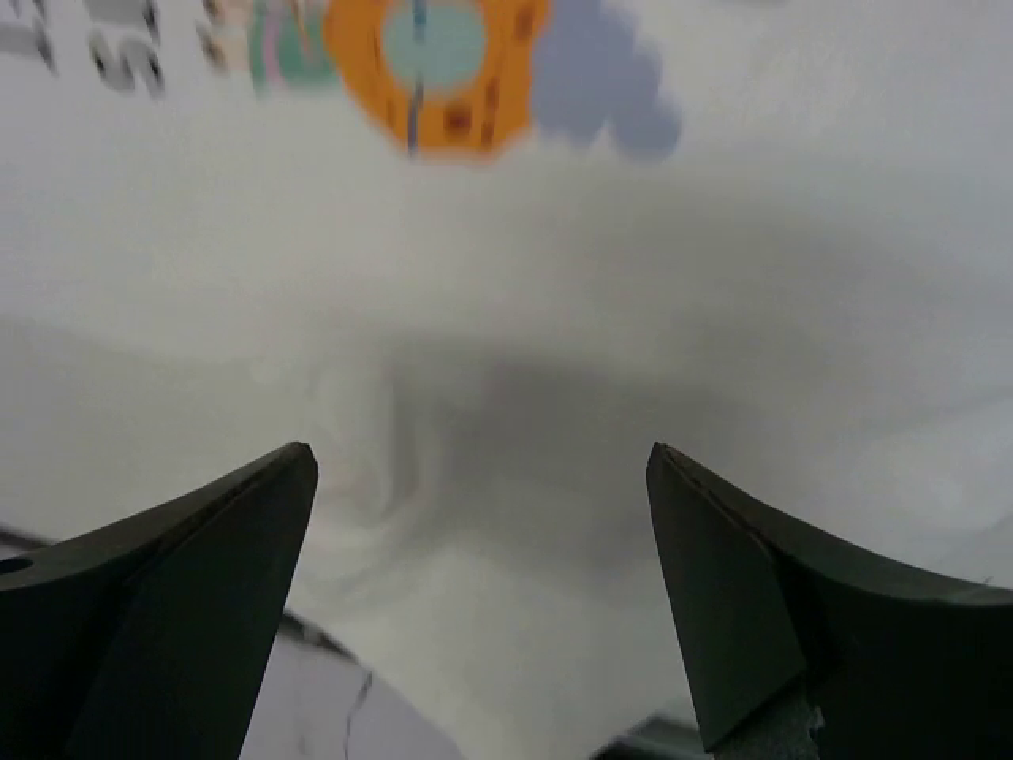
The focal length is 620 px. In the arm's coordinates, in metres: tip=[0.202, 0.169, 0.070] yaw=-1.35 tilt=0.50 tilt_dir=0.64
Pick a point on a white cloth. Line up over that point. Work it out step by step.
White cloth: at (233, 277)
Going straight down, the gripper lands at: (532, 364)
Gap right in the picture: about -0.106 m
Gap up in the picture: about 0.024 m
Picture right, in the arm's axes = (cos(yaw), sin(yaw)) = (cos(-1.35), sin(-1.35)) = (0.219, -0.976)
Picture up, in the arm's axes = (-sin(yaw), cos(yaw)) = (0.976, 0.219)
Move = gap right * picture right + gap up * picture up = -0.106 * (0.219, -0.976) + 0.024 * (0.976, 0.219) = (0.000, 0.109) m
Target = tip + move = (0.202, 0.169) + (0.000, 0.109) = (0.202, 0.278) m
Distance to move = sqrt(0.000^2 + 0.109^2) = 0.109 m
Lined up to begin with (within 0.02 m)? 0.109 >= 0.02, so no
